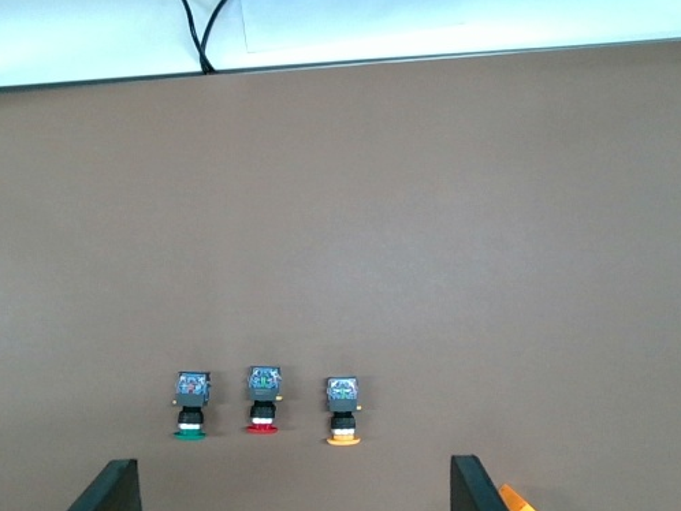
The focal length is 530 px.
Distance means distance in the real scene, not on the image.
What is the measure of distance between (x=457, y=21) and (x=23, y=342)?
0.697 meters

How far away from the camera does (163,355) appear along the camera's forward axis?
65.0cm

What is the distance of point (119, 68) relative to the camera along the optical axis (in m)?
0.699

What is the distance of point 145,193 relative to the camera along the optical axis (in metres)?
0.678

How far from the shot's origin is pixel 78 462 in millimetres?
630

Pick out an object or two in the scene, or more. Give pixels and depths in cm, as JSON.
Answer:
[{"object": "yellow button", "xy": [342, 410], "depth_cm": 61.8}]

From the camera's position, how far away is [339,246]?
0.672 meters

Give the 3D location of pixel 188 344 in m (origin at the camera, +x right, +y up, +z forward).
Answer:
(-0.190, -0.112, 0.653)

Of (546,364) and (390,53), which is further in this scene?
(390,53)

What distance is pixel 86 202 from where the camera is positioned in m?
0.676

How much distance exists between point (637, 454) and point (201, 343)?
553 mm

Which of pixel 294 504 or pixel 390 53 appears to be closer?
pixel 294 504

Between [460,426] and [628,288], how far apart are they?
0.275m

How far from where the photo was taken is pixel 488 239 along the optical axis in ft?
2.214

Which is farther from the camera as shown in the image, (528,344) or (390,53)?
(390,53)

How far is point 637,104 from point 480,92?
8.12 inches

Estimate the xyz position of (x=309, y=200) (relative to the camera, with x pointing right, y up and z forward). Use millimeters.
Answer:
(-40, 70, 679)

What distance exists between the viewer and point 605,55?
71.0cm
